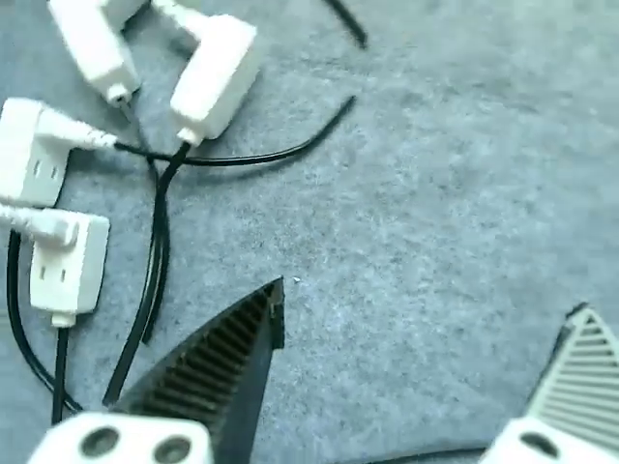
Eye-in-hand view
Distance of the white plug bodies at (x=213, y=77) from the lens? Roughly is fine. Approximately 193 mm.
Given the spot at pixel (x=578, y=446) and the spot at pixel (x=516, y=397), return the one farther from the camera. It would be the spot at pixel (x=516, y=397).
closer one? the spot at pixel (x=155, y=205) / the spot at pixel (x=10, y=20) I'd say the spot at pixel (x=155, y=205).
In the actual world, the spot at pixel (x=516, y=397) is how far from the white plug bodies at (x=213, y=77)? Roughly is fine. roughly 194 mm
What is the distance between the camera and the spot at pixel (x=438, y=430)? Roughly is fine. The depth is 198 mm.
